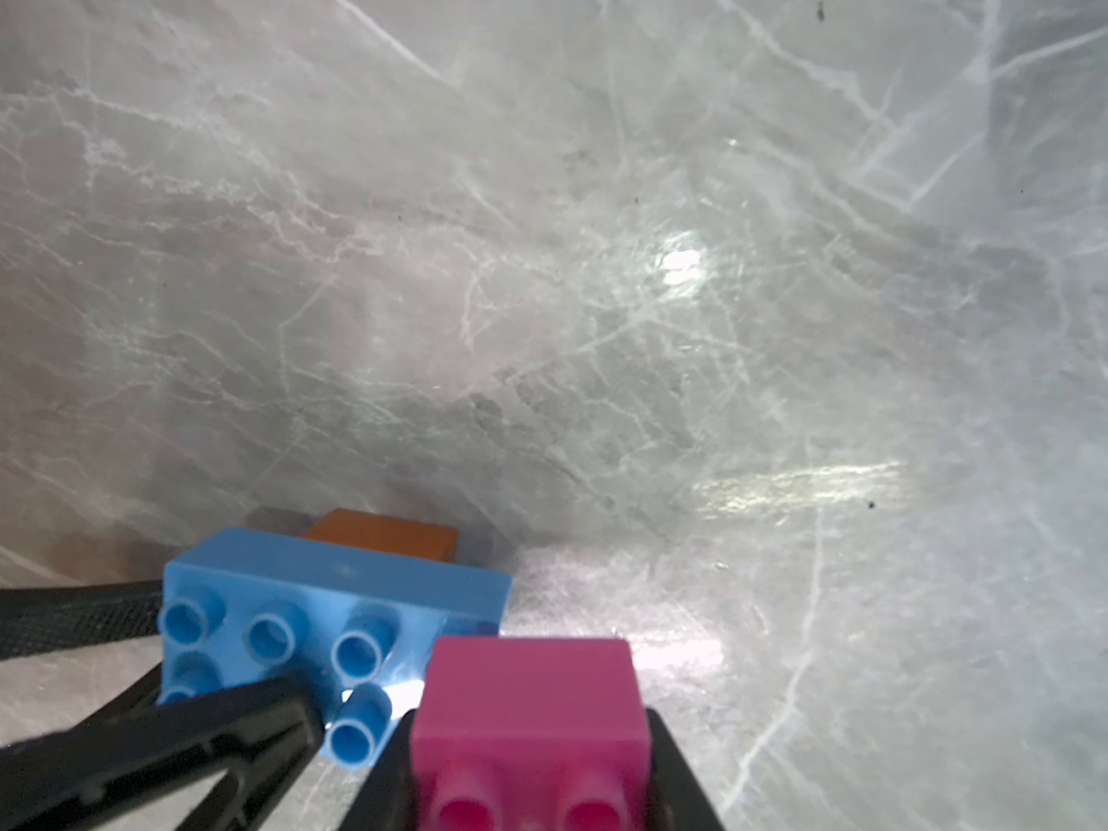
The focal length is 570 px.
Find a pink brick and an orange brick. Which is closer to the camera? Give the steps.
Pink brick: at (529, 749), depth ≈ 7.4 cm
Orange brick: at (355, 529), depth ≈ 13.5 cm
Depths: 7.4 < 13.5
Answer: pink brick
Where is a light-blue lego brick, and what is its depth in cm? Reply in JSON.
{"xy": [275, 604], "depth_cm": 10.4}
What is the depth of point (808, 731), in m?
0.14
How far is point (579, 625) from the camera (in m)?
0.14
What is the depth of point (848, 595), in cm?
13.4
